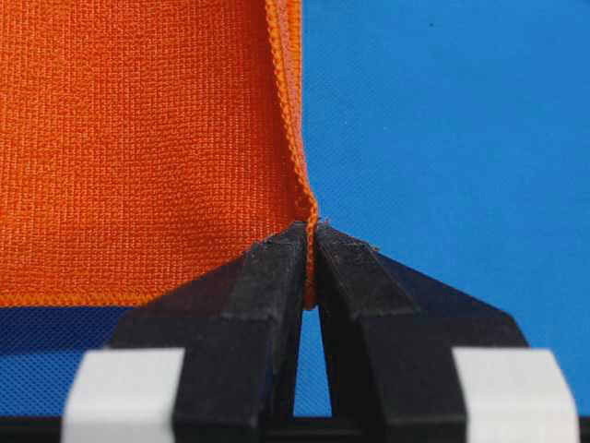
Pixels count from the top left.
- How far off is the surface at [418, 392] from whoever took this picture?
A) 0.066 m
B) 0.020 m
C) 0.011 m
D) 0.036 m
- A
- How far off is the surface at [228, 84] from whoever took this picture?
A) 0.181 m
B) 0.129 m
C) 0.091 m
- A
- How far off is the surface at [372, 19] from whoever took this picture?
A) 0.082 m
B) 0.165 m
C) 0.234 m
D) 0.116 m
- C
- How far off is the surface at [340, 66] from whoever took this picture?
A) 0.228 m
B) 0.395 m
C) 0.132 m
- A
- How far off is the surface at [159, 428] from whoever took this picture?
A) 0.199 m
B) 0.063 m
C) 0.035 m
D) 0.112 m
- B
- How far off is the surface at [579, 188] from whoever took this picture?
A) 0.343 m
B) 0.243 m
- B
